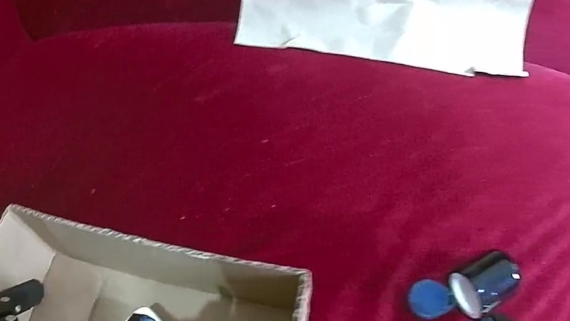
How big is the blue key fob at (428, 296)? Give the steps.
True span ≈ 2.8 cm
Endpoints: (423, 279), (435, 319)
Span in the image = √((435 − 423)² + (319 − 279)²) = 42 px
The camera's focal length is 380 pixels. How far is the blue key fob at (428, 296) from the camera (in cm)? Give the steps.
Distance = focal length × true span / span in the image = 380 × 2.8 / 42 = 25.3 cm
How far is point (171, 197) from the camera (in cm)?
27.9
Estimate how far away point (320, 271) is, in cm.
25.7
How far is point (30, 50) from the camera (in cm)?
38.7
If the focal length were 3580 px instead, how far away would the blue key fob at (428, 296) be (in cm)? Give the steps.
Distance = focal length × true span / span in the image = 3580 × 2.8 / 42 = 238.7 cm
